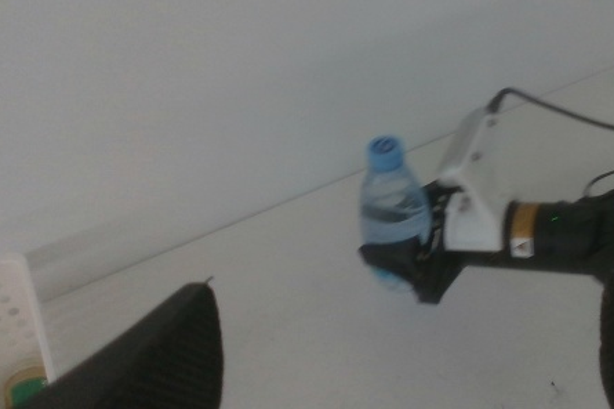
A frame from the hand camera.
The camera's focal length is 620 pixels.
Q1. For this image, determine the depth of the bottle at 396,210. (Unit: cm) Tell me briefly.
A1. Relative to the camera, the bottle at 396,210 sits at a depth of 50.9cm.

